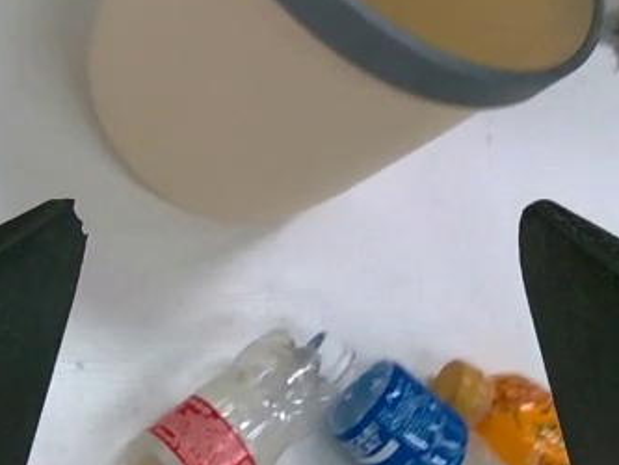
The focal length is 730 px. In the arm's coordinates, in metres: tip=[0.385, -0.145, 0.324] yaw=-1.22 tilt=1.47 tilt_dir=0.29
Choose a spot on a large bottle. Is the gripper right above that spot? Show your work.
Large bottle: at (393, 426)
Where the gripper would land: (6, 442)
Offset right in the image ≈ 0.205 m
Offset up in the image ≈ 0.019 m
Image right, in the arm's axes = (cos(yaw), sin(yaw)) = (cos(-1.22), sin(-1.22)) = (0.344, -0.939)
Image up, in the arm's axes = (-sin(yaw), cos(yaw)) = (0.939, 0.344)
Move = offset right * image right + offset up * image up = 0.205 * (0.344, -0.939) + 0.019 * (0.939, 0.344) = (0.088, -0.186) m
Target = tip + move = (0.385, -0.145) + (0.088, -0.186) = (0.473, -0.331) m
Distance to move = sqrt(0.088^2 + (-0.186)^2) = 0.206 m
Lined up (within 0.02 m)? 0.206 >= 0.02, so no
